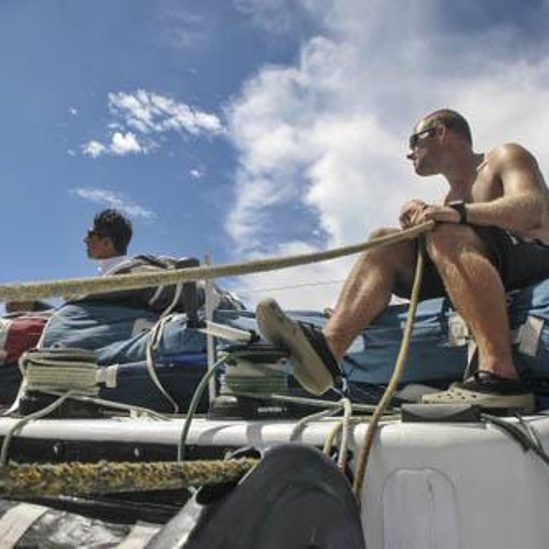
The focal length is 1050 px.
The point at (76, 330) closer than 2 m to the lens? No.
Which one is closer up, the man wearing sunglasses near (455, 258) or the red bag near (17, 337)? The man wearing sunglasses.
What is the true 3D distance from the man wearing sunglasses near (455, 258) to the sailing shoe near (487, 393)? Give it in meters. ~0.43 m.
